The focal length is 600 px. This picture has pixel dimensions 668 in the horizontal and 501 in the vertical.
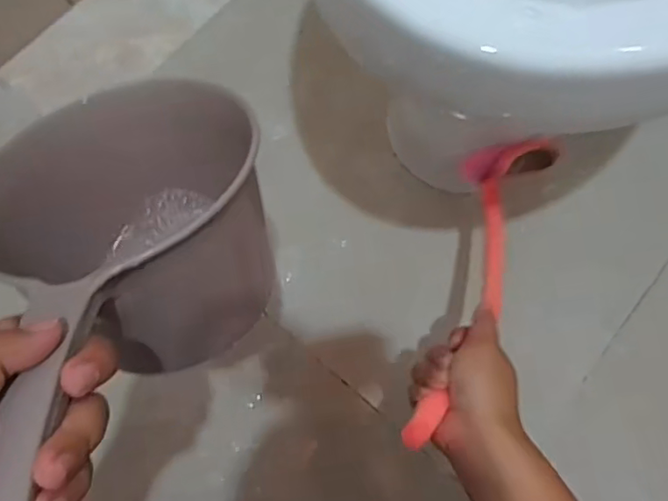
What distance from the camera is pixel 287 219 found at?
0.663 m

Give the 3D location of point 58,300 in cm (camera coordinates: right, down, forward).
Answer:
(-11.4, 2.1, 24.8)

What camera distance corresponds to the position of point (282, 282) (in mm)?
650

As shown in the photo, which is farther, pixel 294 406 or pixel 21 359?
pixel 294 406

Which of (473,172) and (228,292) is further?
(473,172)

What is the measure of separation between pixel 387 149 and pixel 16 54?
456 millimetres

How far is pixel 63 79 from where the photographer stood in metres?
0.716

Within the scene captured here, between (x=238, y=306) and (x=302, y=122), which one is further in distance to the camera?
(x=302, y=122)

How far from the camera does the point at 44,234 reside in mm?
337

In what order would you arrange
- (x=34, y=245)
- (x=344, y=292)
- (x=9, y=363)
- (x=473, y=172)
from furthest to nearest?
(x=344, y=292) → (x=473, y=172) → (x=34, y=245) → (x=9, y=363)

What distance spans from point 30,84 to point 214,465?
1.608ft

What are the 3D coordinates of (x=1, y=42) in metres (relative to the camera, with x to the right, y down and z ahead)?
(-0.384, -0.240, 0.689)

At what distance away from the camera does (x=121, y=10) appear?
0.737m

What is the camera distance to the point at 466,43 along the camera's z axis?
0.286m

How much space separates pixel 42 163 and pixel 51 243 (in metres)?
0.046

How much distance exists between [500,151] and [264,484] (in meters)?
0.400

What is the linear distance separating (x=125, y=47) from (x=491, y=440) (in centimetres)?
62.1

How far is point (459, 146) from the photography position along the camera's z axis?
2.024 ft

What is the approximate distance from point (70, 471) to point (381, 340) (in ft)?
1.454

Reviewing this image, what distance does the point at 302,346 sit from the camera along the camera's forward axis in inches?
24.44

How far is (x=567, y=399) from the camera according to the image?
0.625m

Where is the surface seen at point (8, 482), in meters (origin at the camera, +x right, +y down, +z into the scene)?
(-0.106, 0.075, 0.194)

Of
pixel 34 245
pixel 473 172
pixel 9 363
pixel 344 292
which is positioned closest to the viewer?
pixel 9 363
